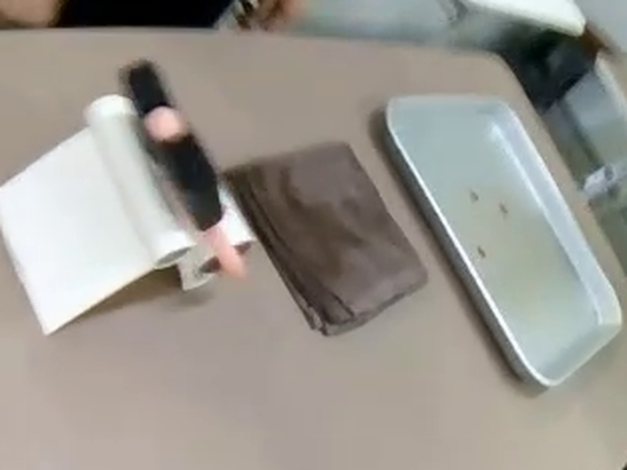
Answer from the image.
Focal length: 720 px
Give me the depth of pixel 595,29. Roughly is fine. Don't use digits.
four hundred twenty centimetres
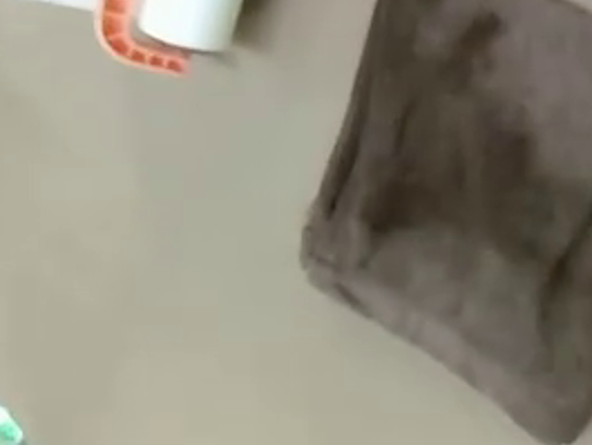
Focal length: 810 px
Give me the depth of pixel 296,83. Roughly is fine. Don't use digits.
thirty-eight centimetres
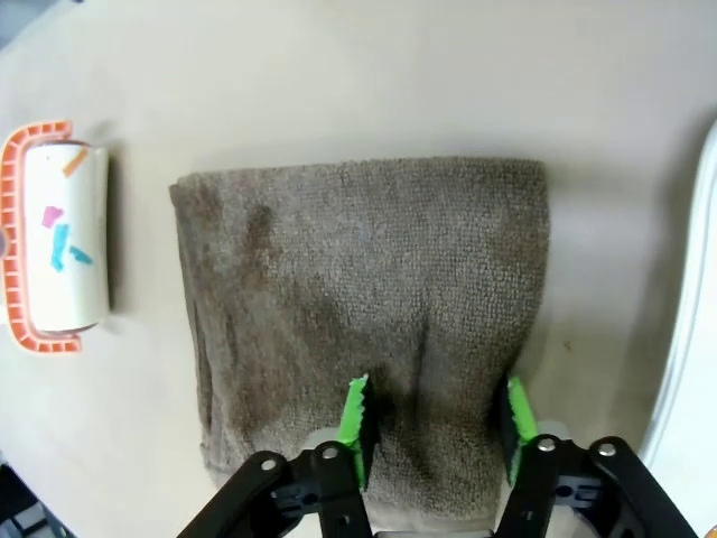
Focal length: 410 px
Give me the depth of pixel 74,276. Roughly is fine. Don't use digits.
eighteen centimetres
